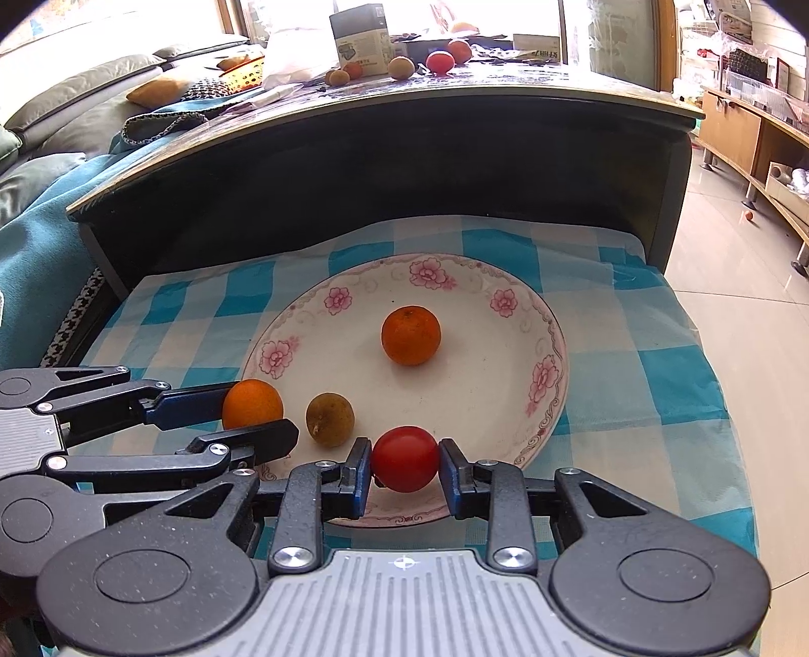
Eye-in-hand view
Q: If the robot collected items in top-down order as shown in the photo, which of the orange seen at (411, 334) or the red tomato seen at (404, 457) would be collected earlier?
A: the orange
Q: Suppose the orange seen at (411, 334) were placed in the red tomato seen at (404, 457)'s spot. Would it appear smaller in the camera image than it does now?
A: no
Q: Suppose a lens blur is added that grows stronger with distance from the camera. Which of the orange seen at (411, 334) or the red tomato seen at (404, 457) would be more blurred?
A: the orange
